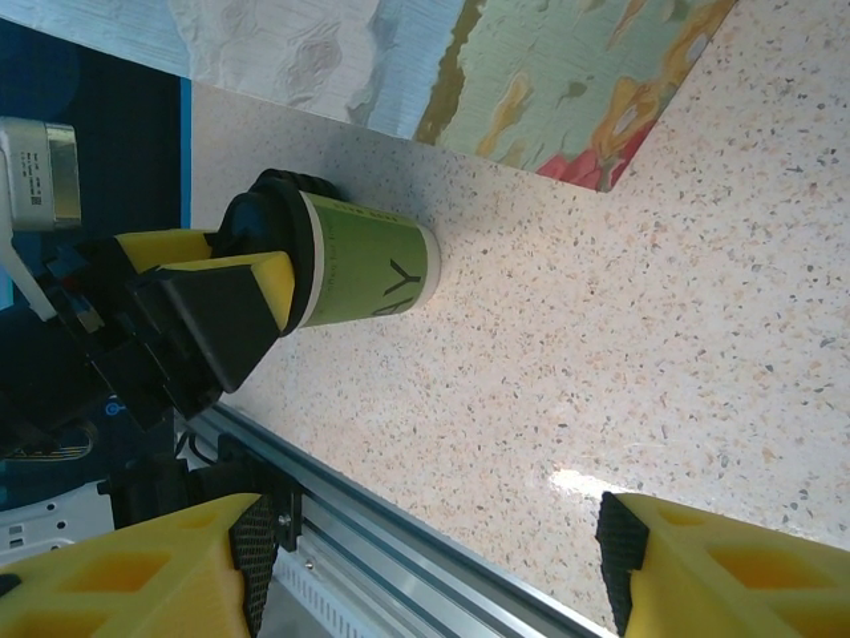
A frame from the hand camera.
Figure out the distance from the fingertips to the coffee cup at (359, 273). [centimetres]
21.8 cm.
